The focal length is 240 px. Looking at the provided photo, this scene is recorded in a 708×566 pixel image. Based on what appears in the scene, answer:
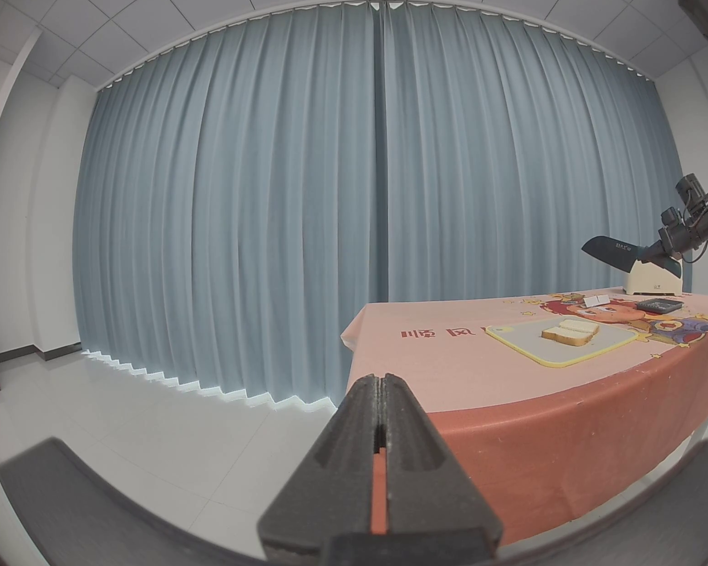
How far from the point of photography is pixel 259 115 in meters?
1.234

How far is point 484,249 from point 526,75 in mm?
1332

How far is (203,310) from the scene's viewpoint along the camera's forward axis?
1412 mm

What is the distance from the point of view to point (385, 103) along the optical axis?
1116 millimetres

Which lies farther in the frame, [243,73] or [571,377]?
[243,73]

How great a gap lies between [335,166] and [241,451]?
5.073 feet

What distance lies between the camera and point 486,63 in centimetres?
104.1

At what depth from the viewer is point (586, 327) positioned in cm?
32.5

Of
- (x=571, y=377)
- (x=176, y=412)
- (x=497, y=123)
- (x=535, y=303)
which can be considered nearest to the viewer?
(x=571, y=377)

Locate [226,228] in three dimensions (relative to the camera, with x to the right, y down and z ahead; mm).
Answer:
(-786, -317, 1334)

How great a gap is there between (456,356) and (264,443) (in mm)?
1191

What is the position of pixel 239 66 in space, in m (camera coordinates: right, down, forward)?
(-0.877, -1.530, 1.208)

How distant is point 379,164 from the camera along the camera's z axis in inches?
46.93

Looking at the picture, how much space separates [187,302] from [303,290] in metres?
0.838

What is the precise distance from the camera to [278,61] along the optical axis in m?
1.161

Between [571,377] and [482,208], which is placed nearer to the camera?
[571,377]

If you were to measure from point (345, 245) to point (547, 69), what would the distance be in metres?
2.016

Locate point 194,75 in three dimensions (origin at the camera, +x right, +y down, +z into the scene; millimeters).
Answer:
(-1284, -1549, 1217)

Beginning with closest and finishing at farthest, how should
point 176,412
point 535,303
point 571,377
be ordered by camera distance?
1. point 571,377
2. point 535,303
3. point 176,412

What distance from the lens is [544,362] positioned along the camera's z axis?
26.4 cm

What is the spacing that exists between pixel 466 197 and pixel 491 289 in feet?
1.767

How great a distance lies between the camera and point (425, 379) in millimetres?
281

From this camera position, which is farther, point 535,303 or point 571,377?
point 535,303
